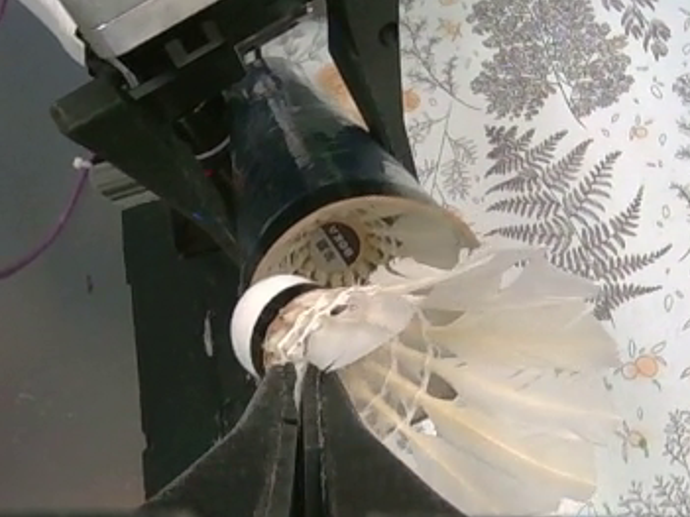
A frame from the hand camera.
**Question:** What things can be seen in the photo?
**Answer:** Shuttlecocks, a dark tube, black gripper parts, a purple wire, a plant-patterned surface

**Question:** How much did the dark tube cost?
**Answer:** I can't tell its price from the photo.

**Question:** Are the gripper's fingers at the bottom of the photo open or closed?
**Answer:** The fingers look closed, with their tips together.

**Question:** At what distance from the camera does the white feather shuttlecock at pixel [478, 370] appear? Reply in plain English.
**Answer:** In camera coordinates, the white feather shuttlecock at pixel [478, 370] has a depth of 16.8 centimeters.

